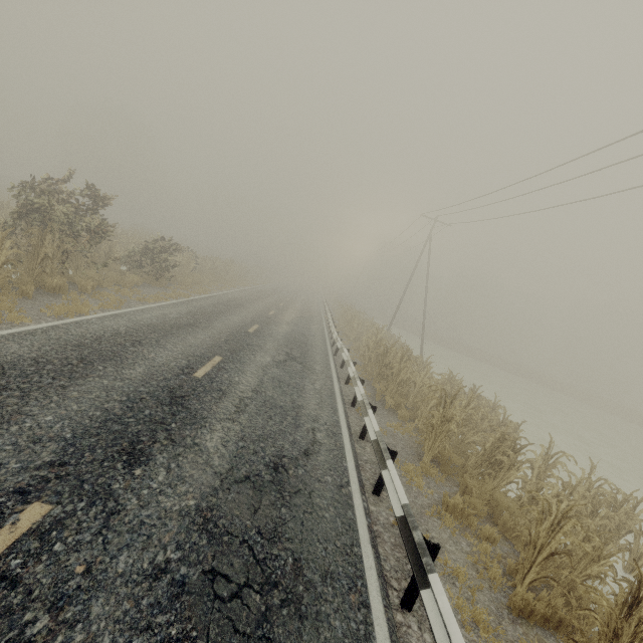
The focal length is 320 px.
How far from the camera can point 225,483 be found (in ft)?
14.4

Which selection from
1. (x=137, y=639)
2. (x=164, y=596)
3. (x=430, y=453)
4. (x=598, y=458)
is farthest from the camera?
(x=598, y=458)

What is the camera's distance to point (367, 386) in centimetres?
1264

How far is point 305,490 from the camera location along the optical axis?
4926 mm

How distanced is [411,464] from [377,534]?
2.56 m

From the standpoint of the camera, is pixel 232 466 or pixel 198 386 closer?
pixel 232 466

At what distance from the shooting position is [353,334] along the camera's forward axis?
72.9 feet

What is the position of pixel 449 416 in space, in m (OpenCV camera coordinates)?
(3.07, 2.28, 7.71)

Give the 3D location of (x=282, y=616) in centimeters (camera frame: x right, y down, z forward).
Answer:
(-37, 279, 304)

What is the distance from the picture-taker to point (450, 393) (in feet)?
39.9

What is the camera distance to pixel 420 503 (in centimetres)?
611

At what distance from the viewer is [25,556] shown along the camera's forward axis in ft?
8.87

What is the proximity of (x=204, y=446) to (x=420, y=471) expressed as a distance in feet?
16.0

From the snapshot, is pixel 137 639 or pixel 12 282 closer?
pixel 137 639

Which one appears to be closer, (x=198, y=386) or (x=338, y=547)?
(x=338, y=547)

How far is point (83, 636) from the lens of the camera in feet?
7.73

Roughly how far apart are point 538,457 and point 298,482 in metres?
7.41

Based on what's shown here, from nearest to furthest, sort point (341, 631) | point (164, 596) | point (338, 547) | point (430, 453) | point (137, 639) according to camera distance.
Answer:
point (137, 639), point (164, 596), point (341, 631), point (338, 547), point (430, 453)

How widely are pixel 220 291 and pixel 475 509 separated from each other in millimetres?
19520

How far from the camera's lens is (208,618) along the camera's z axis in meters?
2.78

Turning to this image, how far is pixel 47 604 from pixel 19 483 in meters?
1.40

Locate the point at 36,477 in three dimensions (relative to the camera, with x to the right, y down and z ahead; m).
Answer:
(-3.04, 1.67, 3.43)
